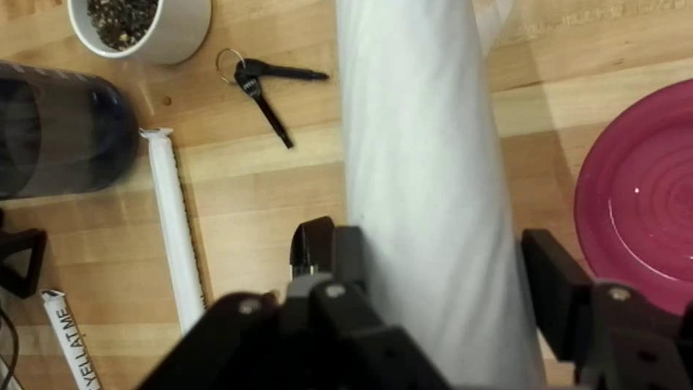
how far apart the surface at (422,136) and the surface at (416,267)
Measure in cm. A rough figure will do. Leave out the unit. 4
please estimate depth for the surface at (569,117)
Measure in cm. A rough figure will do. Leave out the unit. 31
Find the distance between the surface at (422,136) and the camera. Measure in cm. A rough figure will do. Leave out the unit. 15
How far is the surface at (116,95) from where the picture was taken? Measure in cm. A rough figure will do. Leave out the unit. 41
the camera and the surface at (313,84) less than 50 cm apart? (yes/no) yes
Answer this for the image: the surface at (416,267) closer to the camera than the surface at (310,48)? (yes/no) yes
